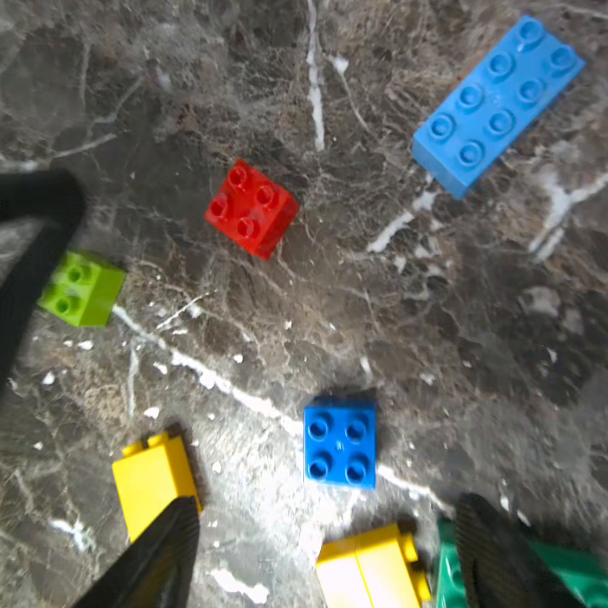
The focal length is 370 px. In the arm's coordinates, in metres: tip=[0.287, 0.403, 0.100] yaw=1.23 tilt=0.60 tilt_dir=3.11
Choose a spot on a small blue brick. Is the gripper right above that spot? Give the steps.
Small blue brick: at (339, 441)
Going straight down, the gripper lands at: (352, 446)
Error right in the picture ≈ -0.006 m
Error up in the picture ≈ 0.002 m
Picture right, in the arm's axes = (cos(yaw), sin(yaw)) = (cos(1.23), sin(1.23)) = (0.334, 0.942)
Picture up, in the arm's axes = (-sin(yaw), cos(yaw)) = (-0.942, 0.334)
Move = error right × picture right + error up × picture up = -0.006 × (0.334, 0.942) + 0.002 × (-0.942, 0.334) = (-0.004, -0.005) m
New position = tip + move = (0.287, 0.403) + (-0.004, -0.005) = (0.283, 0.398) m
Length of the move = √((-0.004)² + (-0.005)²) = 0.006 m
Lined up (within 0.02 m)? 0.006 < 0.02, so yes
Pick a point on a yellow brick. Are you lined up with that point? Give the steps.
Yellow brick: at (368, 573)
Going straight down, the gripper lands at: (352, 446)
Error right in the picture ≈ 0.006 m
Error up in the picture ≈ -0.051 m
Picture right, in the arm's axes = (cos(yaw), sin(yaw)) = (cos(1.23), sin(1.23)) = (0.334, 0.942)
Picture up, in the arm's axes = (-sin(yaw), cos(yaw)) = (-0.942, 0.334)
Move = error right × picture right + error up × picture up = 0.006 × (0.334, 0.942) + (-0.051) × (-0.942, 0.334) = (0.050, -0.011) m
New position = tip + move = (0.287, 0.403) + (0.050, -0.011) = (0.337, 0.392) m
Length of the move = √(0.050² + (-0.011)²) = 0.051 m
Lined up (within 0.02 m)? 0.051 ≥ 0.02, so no
